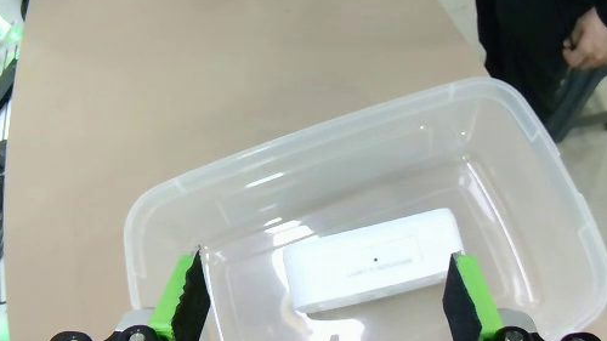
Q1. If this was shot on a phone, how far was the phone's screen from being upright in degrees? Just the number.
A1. 64

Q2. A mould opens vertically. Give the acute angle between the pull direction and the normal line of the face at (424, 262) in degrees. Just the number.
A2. 7

